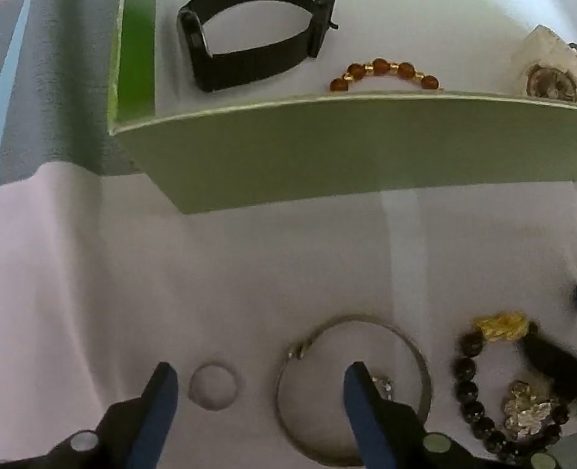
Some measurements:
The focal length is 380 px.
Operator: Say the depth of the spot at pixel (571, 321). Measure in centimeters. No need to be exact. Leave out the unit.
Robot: 14
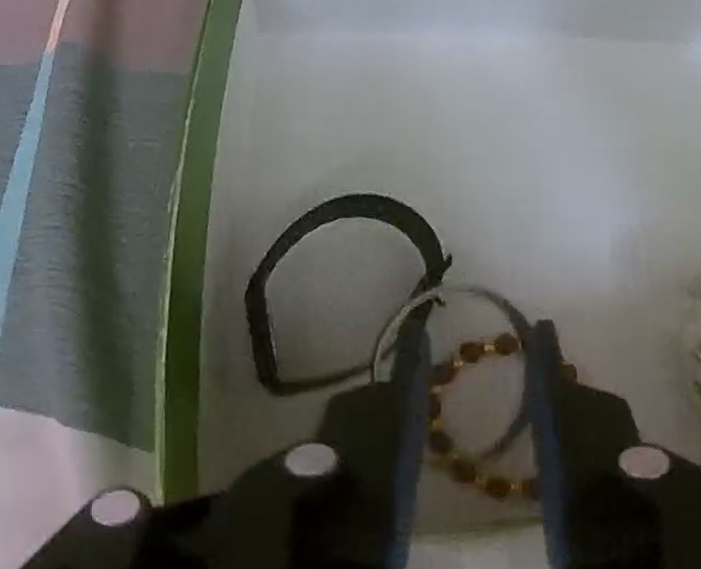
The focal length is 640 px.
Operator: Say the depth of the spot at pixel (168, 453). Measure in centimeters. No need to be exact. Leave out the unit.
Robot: 15
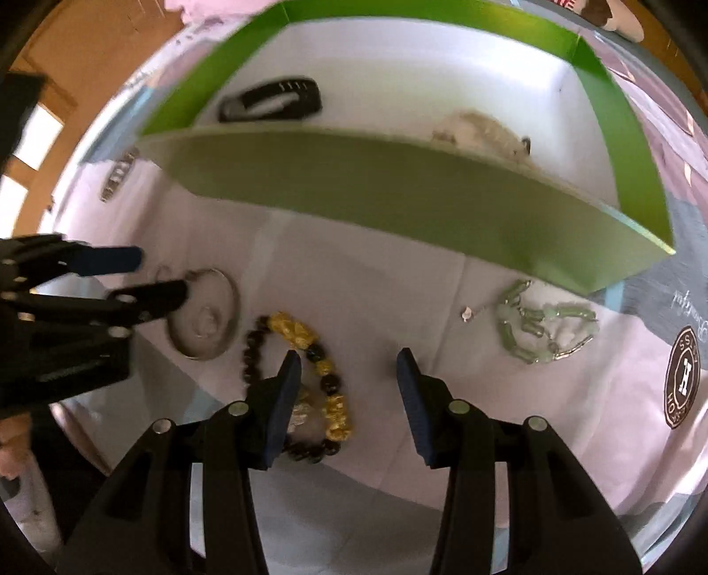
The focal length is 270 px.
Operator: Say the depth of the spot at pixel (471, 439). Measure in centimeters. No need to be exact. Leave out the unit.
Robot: 6
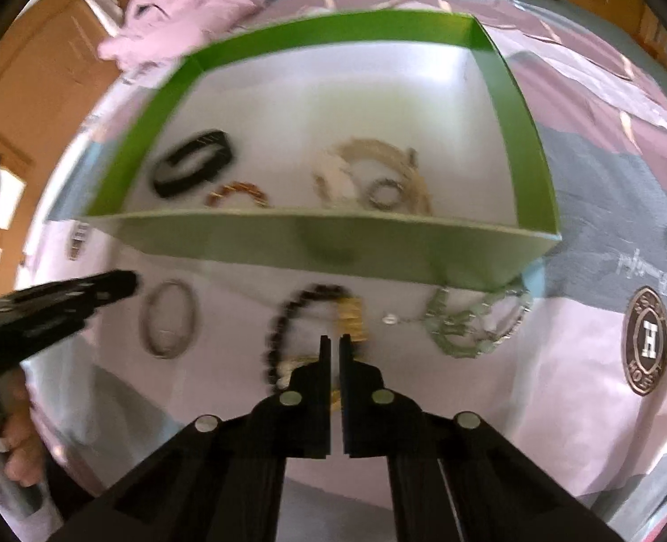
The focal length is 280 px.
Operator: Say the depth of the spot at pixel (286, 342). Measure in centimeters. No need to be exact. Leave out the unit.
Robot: 15
